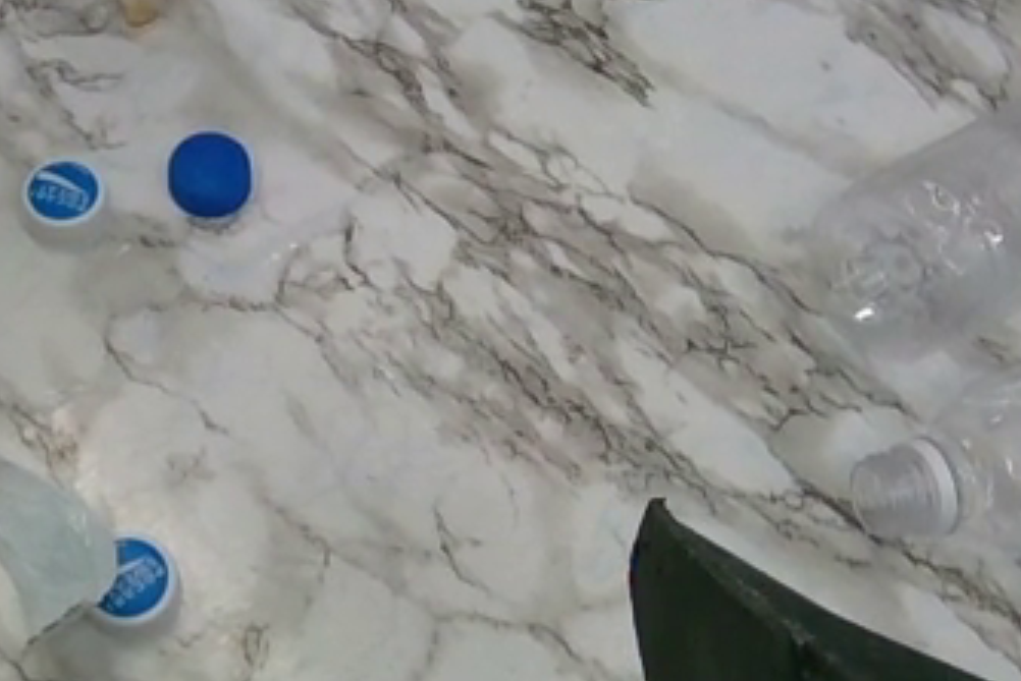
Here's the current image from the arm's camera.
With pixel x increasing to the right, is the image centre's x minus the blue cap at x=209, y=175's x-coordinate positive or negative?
positive
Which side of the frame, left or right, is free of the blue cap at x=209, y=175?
right
